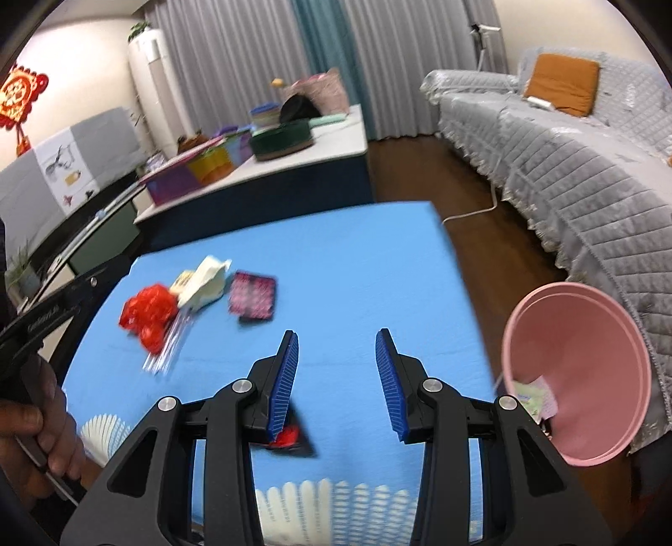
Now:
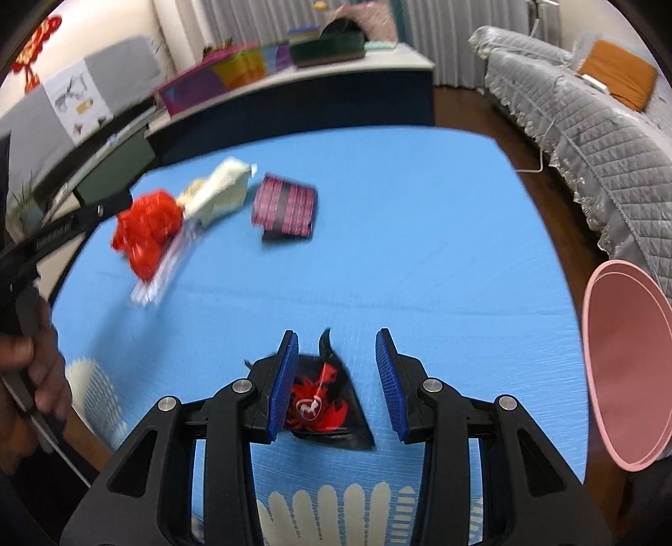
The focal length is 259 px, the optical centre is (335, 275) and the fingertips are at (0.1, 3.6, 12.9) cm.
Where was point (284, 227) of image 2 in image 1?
[252, 313]
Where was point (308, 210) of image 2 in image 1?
[269, 298]
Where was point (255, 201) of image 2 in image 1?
[231, 294]
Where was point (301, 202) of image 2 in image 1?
[264, 292]
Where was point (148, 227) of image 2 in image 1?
[152, 313]
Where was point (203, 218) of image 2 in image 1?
[193, 306]
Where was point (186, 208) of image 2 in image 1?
[180, 298]
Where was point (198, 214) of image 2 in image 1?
[190, 303]
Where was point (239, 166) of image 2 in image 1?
[217, 264]
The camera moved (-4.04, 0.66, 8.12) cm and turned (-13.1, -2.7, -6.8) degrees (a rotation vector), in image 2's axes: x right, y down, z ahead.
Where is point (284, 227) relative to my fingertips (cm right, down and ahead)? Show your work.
Match in image 1: (252, 313)
Lens distortion: too large to triangulate
Depth ≈ 21.1 cm
Right of the camera ≈ -4.3 cm
Down from the camera ≈ -4.0 cm
Offset = (right, down, depth) - fingertips = (-4.3, -4.0, 21.1) - (0.1, 3.6, 12.9) = (-4.4, -7.6, 8.2) cm
Would closing now pinch that exact spot? no
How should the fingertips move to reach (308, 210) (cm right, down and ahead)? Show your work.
Match in image 1: (269, 298)
Lens distortion: too large to triangulate
Depth ≈ 22.3 cm
Right of the camera ≈ -2.4 cm
Down from the camera ≈ -5.8 cm
Offset = (right, down, depth) - fingertips = (-2.4, -5.8, 22.3) - (0.1, 3.6, 12.9) = (-2.5, -9.4, 9.4) cm
Would closing now pinch that exact spot? no
